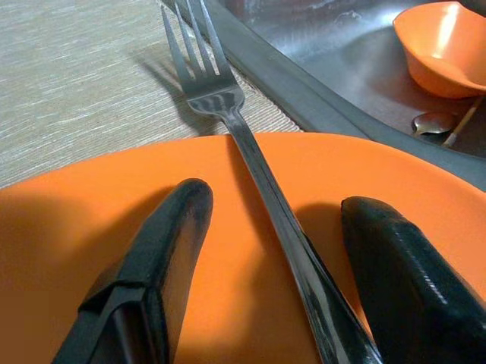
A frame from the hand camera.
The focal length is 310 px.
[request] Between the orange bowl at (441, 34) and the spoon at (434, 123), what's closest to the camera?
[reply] The spoon is closest.
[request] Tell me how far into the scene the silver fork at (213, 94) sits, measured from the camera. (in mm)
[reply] It's roughly 156 mm from the lens.
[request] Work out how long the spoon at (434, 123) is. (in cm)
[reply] Estimated 4.9 cm.
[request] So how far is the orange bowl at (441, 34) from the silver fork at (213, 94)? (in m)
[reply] Estimated: 0.445 m.
